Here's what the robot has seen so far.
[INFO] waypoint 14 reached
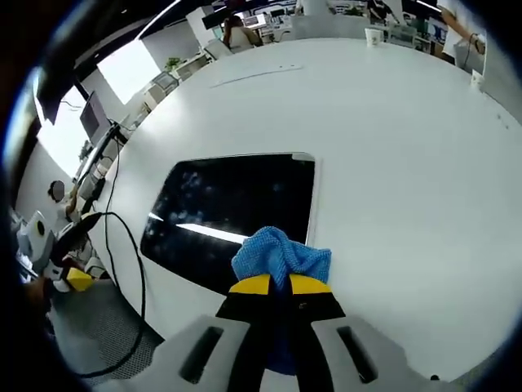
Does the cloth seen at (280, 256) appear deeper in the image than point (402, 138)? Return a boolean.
false

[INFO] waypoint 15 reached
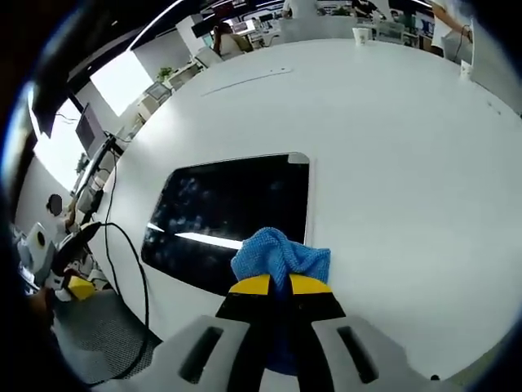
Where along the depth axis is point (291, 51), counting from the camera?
19.9 in

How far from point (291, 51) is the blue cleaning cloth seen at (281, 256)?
29.5 in

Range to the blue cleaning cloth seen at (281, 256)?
4.4 in

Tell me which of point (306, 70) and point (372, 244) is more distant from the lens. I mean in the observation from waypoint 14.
point (306, 70)

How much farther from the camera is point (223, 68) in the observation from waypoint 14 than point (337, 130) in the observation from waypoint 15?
15.7 in

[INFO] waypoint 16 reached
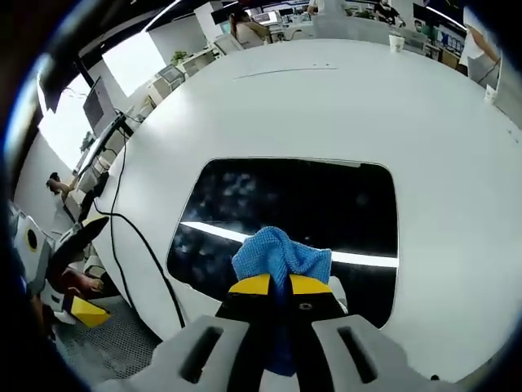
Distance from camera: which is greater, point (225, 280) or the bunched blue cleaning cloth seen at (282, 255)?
point (225, 280)

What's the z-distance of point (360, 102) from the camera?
8.7 in

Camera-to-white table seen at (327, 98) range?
9.5 in

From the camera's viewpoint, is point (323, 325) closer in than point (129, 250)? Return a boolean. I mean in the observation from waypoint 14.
true

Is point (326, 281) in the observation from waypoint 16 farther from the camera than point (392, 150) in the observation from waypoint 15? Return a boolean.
false

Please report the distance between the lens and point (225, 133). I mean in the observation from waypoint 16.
10.1 in

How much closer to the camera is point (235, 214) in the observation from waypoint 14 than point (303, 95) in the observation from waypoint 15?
3.9 in

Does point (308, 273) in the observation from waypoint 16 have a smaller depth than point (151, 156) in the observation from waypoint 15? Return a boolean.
true

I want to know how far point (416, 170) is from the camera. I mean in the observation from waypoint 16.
5.6 in

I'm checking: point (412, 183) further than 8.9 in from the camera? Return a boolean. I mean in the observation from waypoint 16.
false

